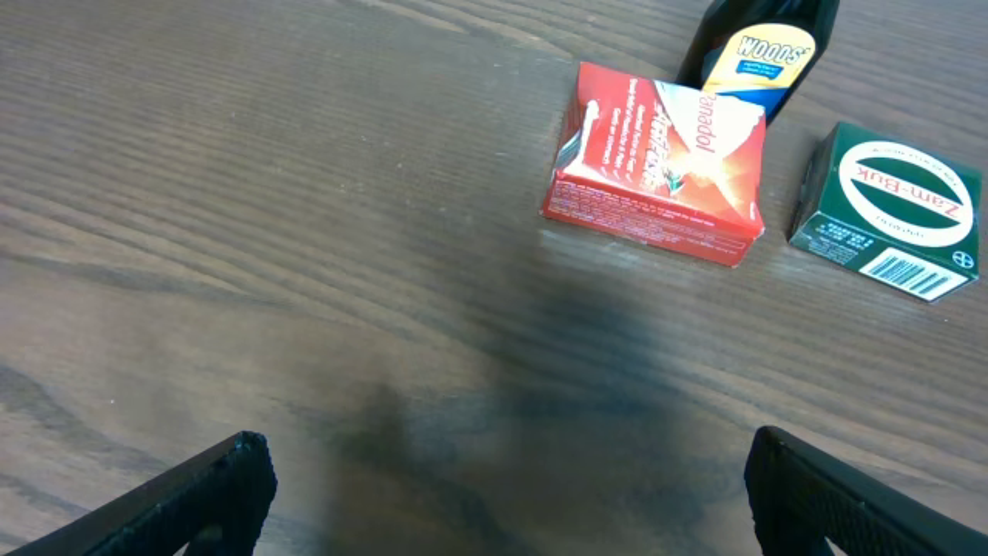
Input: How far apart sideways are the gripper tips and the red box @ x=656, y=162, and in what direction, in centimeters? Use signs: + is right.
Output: 6.4
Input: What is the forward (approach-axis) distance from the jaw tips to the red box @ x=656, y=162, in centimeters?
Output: 13.0
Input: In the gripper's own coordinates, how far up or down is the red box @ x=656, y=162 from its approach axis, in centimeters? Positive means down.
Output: -2.6
